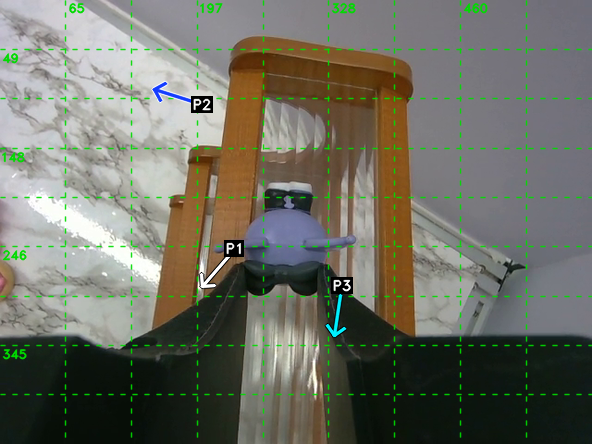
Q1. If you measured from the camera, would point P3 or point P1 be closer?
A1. point P3

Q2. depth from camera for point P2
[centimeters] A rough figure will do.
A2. 52

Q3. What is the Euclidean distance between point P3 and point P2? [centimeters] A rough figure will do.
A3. 54

